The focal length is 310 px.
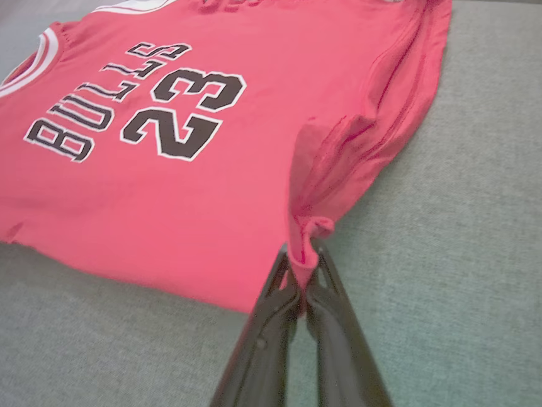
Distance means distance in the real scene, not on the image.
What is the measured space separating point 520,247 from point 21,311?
316 mm

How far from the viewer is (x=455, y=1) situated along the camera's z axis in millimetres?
278

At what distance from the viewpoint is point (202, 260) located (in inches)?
6.74

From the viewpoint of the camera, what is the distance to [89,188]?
219 millimetres

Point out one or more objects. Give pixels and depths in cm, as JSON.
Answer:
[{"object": "garment", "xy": [146, 162], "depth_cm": 22.7}]

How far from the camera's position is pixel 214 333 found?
173 mm

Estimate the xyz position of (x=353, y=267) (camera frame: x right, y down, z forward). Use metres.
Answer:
(0.046, 0.036, 0.167)

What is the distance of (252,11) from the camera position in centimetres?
32.9

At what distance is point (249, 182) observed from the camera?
197mm

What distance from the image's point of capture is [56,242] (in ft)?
0.655

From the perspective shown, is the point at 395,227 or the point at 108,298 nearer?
the point at 395,227

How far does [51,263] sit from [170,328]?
112 mm

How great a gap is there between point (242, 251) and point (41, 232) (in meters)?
0.136

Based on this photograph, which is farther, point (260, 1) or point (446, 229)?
point (260, 1)

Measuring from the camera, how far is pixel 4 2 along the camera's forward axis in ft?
5.172

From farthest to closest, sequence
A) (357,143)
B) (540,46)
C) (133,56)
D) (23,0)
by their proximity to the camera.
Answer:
(23,0) > (133,56) > (540,46) > (357,143)

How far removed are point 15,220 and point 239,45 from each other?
22.2 centimetres

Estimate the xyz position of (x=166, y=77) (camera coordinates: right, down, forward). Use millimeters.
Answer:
(-89, -108, 282)
